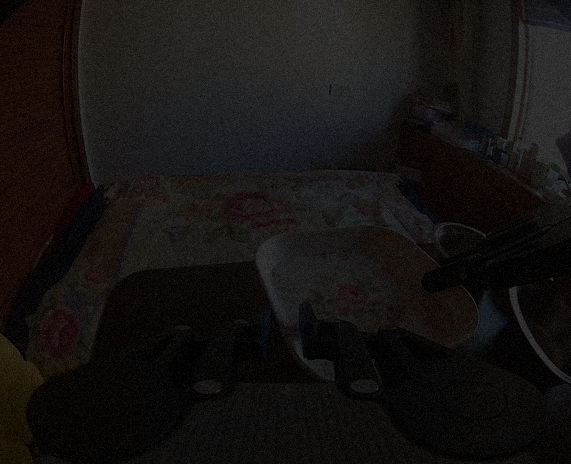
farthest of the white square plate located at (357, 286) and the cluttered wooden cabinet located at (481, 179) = cluttered wooden cabinet
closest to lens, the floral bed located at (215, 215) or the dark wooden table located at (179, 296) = dark wooden table
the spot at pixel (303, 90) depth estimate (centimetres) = 158.0
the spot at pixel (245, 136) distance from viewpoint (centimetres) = 169.1
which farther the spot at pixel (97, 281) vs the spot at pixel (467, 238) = spot at pixel (97, 281)
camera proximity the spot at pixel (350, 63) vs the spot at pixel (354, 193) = spot at pixel (354, 193)
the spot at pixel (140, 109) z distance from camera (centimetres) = 139.7
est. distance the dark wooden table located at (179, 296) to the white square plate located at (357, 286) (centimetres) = 16.7
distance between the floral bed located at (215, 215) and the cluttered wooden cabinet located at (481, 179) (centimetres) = 139.8
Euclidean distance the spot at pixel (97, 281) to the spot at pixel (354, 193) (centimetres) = 98.3
